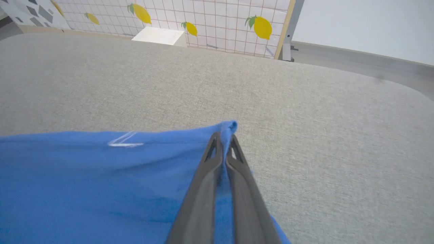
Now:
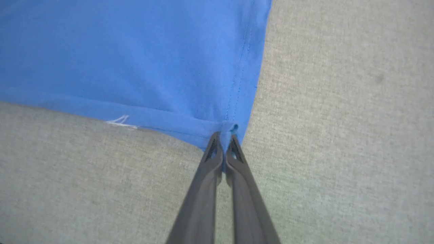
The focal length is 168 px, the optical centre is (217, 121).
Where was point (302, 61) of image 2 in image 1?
[276, 202]
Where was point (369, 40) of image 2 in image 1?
[329, 177]
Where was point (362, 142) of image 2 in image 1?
out of view
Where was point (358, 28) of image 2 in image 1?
[319, 166]
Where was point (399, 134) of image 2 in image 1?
out of view
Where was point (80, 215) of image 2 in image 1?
out of view
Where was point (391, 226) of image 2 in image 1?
out of view
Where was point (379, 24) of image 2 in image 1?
[336, 161]
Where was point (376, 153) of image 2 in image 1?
out of view
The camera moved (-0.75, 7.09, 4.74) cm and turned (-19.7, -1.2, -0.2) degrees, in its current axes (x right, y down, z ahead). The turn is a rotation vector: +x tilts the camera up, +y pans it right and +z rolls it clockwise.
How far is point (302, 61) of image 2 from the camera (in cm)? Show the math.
Same point in image 1: (276, 202)
Lens distortion: small
Corrected for the turn = (276, 202) rotated by (19.7, 1.2, 0.2) degrees = (274, 139)
Parallax in y = 139 - 61 = 78 px
Pixels from centre = 139 - 121 = 18 px
Depth = (focal length * move down - pixels from centre * move ahead) / parallax = (168 * 7.09 - 18 * 4.74) / 78 = (1191.12 - 85.32) / 78 = 1105.8 / 78 = 14.2 cm
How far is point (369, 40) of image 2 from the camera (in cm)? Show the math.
Same point in image 1: (329, 177)
Lens distortion: small
Corrected for the turn = (329, 177) rotated by (19.7, 1.2, 0.2) degrees = (328, 118)
Parallax in y = 118 - 40 = 78 px
Pixels from centre = 118 - 121 = -3 px
Depth = (focal length * move down - pixels from centre * move ahead) / parallax = (168 * 7.09 - (-3) * 4.74) / 78 = (1191.12 - (-14.22)) / 78 = 1205.34 / 78 = 15.5 cm
